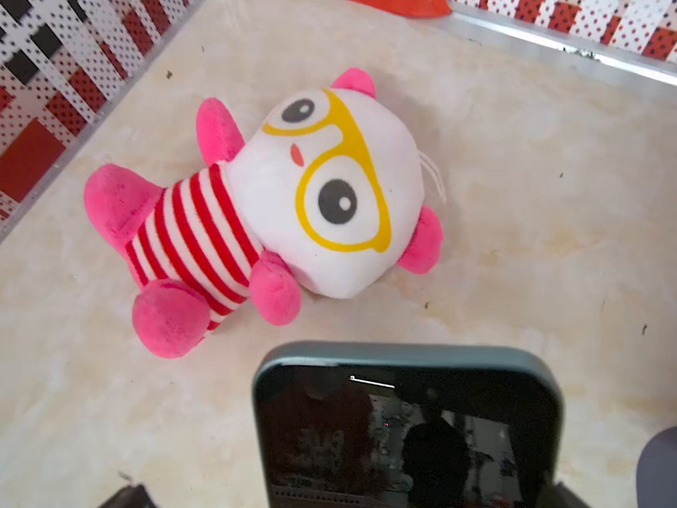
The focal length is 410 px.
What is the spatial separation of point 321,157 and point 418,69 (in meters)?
0.174

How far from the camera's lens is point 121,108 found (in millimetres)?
367

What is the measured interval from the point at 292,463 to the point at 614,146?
0.310 metres

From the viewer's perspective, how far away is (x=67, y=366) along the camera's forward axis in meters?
0.279

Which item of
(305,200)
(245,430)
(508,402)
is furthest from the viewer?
(245,430)

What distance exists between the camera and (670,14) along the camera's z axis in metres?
0.329

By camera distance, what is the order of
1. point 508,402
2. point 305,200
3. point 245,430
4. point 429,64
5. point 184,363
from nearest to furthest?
point 508,402, point 305,200, point 245,430, point 184,363, point 429,64

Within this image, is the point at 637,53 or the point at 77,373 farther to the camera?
the point at 637,53

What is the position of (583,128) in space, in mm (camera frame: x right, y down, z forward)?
(179, -85, 304)

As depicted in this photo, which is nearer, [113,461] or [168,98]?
[113,461]

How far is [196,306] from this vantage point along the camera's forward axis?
0.229m

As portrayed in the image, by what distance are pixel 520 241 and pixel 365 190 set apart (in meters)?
0.125

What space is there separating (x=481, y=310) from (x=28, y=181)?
1.387 feet

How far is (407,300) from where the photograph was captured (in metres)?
0.268

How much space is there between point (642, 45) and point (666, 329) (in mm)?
240

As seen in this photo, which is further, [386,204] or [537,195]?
[537,195]

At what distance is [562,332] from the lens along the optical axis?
0.815 feet

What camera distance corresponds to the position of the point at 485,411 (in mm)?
89

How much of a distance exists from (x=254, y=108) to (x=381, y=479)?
0.310 meters

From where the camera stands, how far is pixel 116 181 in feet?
0.755

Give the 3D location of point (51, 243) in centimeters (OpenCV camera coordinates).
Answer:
(-22.3, -0.7, 32.1)

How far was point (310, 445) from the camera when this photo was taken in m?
0.098

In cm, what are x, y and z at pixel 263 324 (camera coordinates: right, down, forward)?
(-5.0, 4.5, 27.4)
